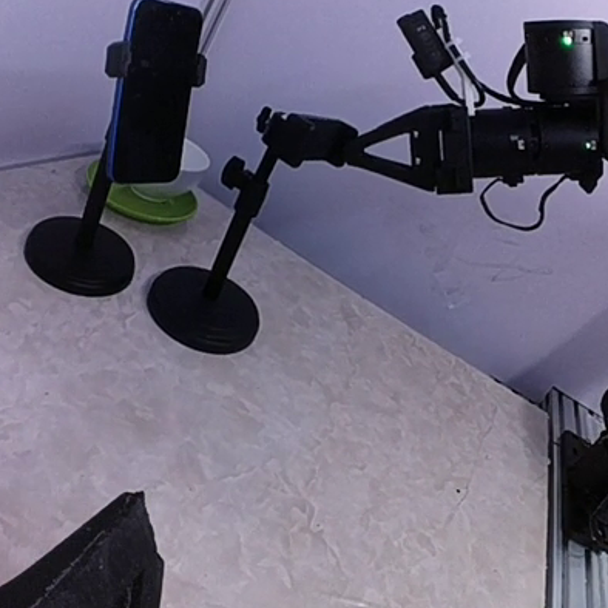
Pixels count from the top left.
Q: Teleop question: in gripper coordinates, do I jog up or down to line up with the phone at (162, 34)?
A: Up
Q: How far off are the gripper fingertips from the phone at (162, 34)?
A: Around 393 mm
